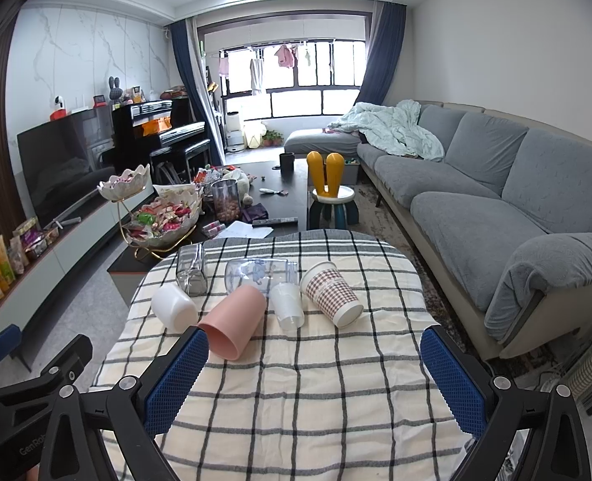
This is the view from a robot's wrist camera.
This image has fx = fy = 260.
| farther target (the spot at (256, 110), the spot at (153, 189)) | The spot at (256, 110) |
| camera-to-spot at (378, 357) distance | 0.320 meters |
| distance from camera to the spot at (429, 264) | 0.995 meters |
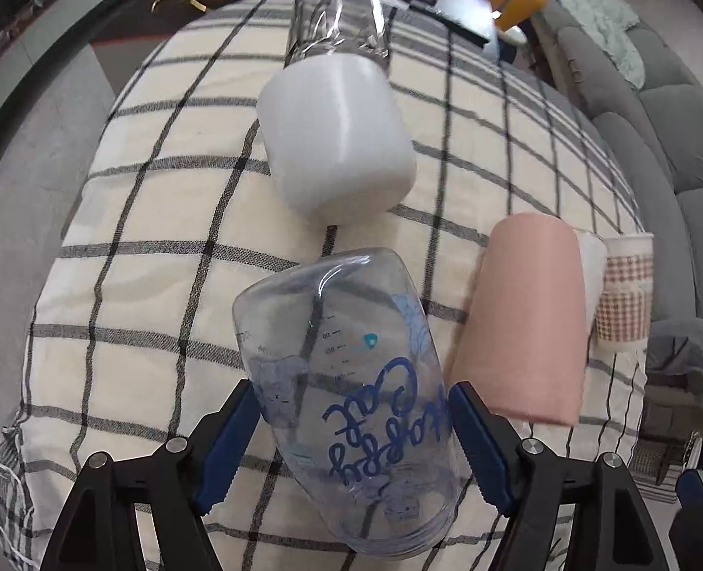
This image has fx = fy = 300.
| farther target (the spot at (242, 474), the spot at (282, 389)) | The spot at (242, 474) |
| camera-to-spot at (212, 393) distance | 0.131 meters |
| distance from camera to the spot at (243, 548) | 0.115 meters |
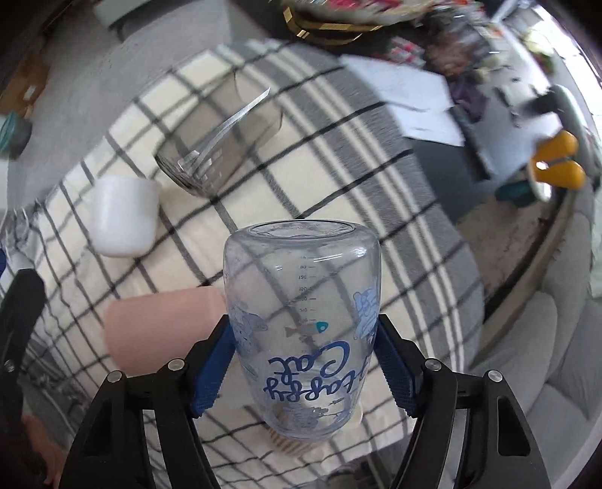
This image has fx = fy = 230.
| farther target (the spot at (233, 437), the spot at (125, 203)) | The spot at (233, 437) |
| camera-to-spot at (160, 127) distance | 0.179 meters |
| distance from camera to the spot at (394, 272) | 0.222 meters |
